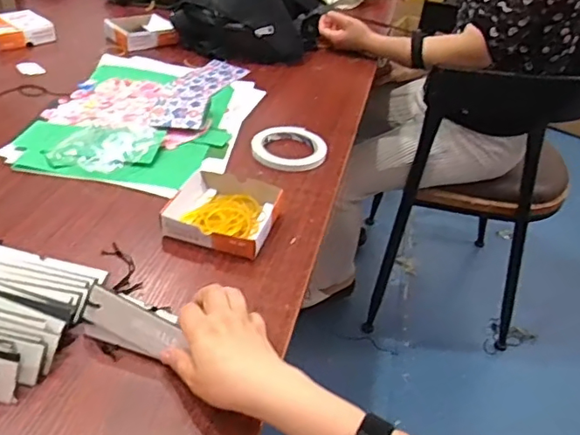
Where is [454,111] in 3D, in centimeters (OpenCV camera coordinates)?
(36.6, -23.6, 118.8)

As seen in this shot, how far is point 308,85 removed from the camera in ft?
3.268

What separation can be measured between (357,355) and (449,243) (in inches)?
24.51

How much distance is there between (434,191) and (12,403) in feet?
3.335

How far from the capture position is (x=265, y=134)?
2.616 ft

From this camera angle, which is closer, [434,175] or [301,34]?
[301,34]

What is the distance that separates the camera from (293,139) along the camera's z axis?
0.797 metres

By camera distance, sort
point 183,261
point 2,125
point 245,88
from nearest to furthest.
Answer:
point 183,261, point 2,125, point 245,88

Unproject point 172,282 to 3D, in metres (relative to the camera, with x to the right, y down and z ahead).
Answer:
(-0.119, 0.066, 0.549)

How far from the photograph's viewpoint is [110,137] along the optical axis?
71.7cm

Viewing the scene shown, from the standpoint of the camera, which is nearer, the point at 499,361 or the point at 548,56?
the point at 548,56

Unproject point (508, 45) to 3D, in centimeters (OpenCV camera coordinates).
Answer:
(41.9, -32.8, 101.9)

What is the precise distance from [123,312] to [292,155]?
368 mm

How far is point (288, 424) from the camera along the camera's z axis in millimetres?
376

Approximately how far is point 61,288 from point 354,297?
1110mm

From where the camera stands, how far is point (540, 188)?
1322 millimetres

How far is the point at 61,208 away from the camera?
62.4 cm

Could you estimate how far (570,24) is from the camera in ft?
3.358

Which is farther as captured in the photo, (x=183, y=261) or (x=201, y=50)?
(x=201, y=50)

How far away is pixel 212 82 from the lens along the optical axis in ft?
3.070

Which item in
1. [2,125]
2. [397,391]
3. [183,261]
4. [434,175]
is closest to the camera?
[183,261]

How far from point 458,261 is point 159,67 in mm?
1261

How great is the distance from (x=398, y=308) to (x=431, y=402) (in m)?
0.295
